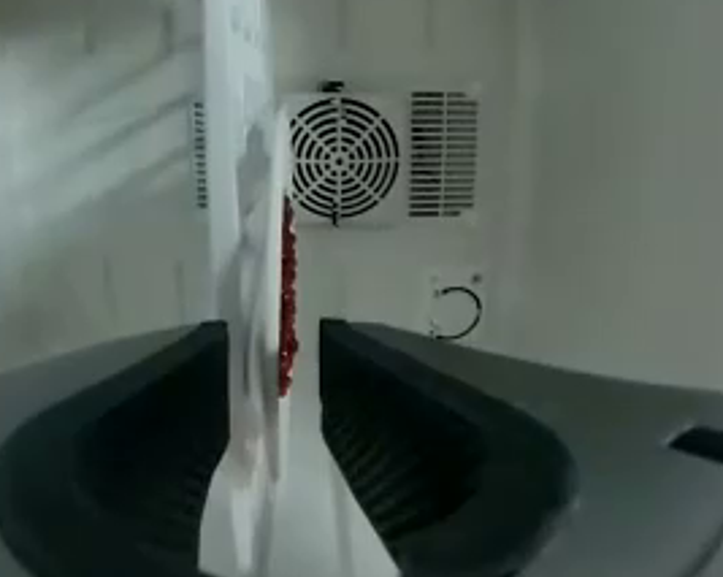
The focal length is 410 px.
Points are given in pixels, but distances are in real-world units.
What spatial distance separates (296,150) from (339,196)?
1.66 inches

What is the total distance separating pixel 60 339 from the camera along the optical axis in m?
0.29

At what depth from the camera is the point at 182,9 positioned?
196 millimetres

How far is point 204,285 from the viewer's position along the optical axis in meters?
0.29

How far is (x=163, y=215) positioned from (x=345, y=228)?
12.7cm

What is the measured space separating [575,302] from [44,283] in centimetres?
36.8

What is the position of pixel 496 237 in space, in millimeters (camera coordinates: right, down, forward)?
(100, -34, 307)

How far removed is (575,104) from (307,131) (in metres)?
0.16

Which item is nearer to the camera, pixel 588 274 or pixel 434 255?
pixel 588 274

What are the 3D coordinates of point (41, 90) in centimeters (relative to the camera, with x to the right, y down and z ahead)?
(-21.8, -12.1, 20.1)

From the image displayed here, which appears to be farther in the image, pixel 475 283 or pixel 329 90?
pixel 475 283

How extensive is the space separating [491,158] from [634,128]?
108 millimetres

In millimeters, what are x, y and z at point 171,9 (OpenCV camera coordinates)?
(-117, -170, 194)

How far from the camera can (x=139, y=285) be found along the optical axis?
281 mm

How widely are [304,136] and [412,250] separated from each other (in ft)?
0.37

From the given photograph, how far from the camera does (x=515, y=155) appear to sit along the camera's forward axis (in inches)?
11.03

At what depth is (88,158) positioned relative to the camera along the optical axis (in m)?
0.23

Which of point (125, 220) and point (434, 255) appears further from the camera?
point (434, 255)

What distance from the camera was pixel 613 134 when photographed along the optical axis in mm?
197

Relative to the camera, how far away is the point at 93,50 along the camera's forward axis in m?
0.20

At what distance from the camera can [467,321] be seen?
13.19 inches
